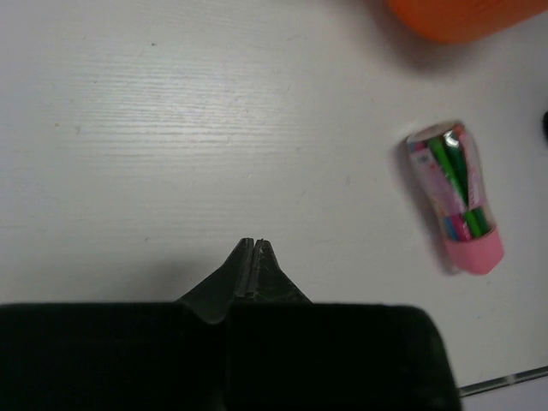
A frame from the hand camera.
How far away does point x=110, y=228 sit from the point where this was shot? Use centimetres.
Approximately 22.0 cm.
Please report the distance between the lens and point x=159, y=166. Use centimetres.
Approximately 22.7 cm.
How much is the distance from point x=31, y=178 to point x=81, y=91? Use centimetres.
Approximately 6.2 cm.
